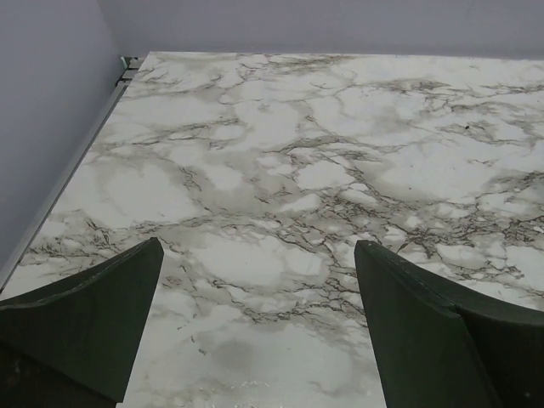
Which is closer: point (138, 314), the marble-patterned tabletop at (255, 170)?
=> point (138, 314)
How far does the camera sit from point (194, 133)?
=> 39.0 cm
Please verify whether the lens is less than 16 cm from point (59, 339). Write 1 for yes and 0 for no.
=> 1
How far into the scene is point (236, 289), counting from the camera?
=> 26.9 cm
